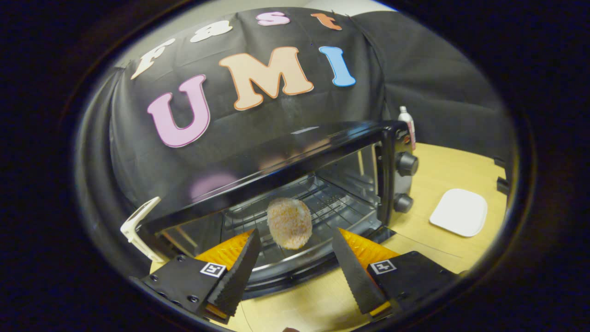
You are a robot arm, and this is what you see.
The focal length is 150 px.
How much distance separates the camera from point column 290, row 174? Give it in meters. About 0.114 m
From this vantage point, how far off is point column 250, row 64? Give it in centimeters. About 44.1 cm
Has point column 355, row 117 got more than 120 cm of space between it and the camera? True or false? False
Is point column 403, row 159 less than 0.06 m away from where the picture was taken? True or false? False
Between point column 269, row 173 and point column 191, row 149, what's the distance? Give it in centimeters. About 53.9 cm
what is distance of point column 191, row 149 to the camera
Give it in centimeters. About 47.3 cm
